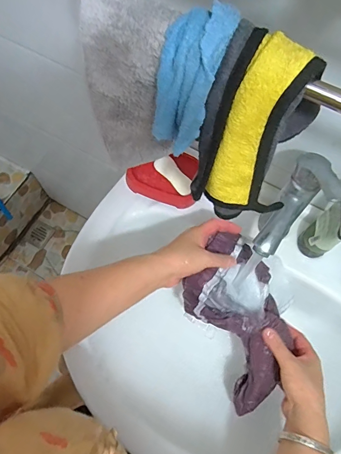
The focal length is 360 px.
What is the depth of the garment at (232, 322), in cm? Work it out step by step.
Edges: (205, 245), (276, 385)
Physical span ≈ 22.8 cm
Span in pixels = sqrt((276 - 205)^2 + (385 - 245)^2) = 157 px
Distance = focal length * physical span / span in pixels = 360 * 22.8 / 157 = 52.3 cm
